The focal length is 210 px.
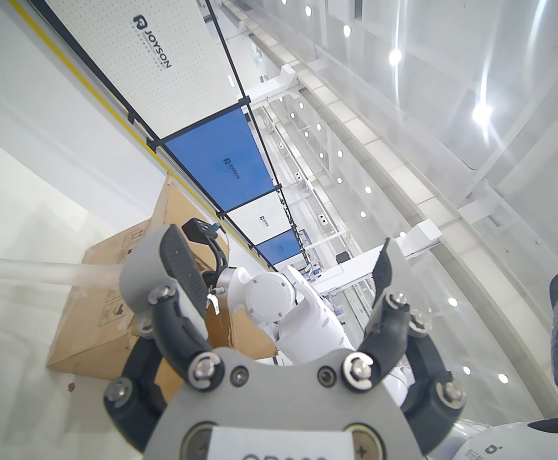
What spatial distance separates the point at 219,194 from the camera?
10.158ft

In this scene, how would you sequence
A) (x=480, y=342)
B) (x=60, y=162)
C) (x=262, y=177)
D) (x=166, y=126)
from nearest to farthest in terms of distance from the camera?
(x=60, y=162) < (x=166, y=126) < (x=262, y=177) < (x=480, y=342)

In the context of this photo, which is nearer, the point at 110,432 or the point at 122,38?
the point at 110,432

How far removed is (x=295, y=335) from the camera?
330mm

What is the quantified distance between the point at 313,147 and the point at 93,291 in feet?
36.901

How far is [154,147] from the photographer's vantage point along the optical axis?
7.147ft

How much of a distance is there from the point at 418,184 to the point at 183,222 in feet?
30.876

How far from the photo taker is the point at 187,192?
2597mm

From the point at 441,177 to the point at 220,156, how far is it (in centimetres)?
874.3

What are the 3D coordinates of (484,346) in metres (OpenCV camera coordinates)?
(7.092, 4.143, 6.754)

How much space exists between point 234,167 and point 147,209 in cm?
141.1

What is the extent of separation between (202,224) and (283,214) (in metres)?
3.758

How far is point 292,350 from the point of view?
0.332 m

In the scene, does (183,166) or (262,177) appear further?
(262,177)

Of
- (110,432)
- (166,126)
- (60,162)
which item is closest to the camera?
(110,432)

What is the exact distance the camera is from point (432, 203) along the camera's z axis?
766.9 centimetres

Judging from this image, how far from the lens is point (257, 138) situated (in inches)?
102.86

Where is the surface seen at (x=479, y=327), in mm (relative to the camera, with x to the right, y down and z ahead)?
(6954, 3493, 6893)

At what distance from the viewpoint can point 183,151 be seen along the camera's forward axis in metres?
2.369

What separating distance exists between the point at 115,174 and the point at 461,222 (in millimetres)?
9614

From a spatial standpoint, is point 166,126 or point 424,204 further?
point 424,204

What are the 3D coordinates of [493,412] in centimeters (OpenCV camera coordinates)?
(742.6, 651.2, 627.6)

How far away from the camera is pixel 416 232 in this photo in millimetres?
7448
